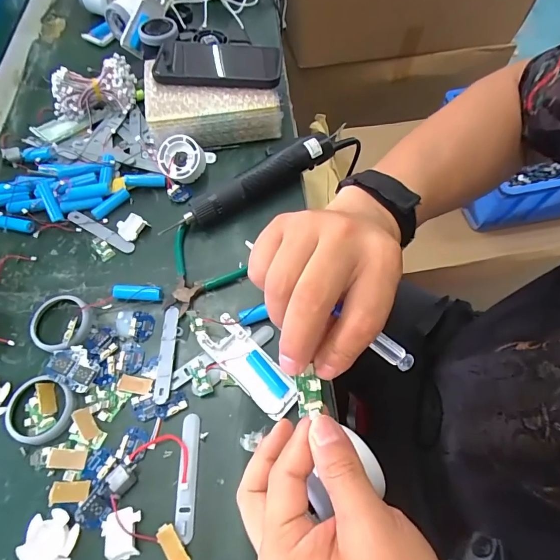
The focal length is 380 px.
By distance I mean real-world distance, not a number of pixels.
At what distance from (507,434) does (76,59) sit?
2.381 feet

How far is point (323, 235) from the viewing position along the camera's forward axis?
214 millimetres

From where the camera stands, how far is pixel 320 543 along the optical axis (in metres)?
0.190

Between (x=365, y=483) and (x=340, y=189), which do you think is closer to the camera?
(x=365, y=483)

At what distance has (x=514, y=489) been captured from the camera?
0.995 feet

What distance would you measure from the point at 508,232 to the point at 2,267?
93.5cm

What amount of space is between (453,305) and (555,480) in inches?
11.64

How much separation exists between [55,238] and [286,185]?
28.1 cm

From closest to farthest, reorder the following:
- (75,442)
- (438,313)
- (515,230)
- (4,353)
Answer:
(75,442)
(4,353)
(438,313)
(515,230)

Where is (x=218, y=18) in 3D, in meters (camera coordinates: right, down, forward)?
(-0.104, -0.441, 0.618)

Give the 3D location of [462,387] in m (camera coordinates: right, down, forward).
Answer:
(0.171, 0.101, 0.365)

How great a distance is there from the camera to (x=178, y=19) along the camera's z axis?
566 mm

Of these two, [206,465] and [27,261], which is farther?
[27,261]

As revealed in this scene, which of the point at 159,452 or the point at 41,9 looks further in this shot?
the point at 41,9

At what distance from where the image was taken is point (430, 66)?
1126 millimetres

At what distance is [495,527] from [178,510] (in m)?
0.266

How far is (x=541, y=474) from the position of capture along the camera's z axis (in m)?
0.278

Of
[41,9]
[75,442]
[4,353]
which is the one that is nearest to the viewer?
[75,442]

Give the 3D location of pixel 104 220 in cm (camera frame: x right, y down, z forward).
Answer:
(-21.0, -7.1, 43.9)

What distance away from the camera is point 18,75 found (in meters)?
0.530

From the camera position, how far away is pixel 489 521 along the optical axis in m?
0.337

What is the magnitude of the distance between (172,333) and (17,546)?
19.7 centimetres

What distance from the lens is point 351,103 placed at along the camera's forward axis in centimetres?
119.2
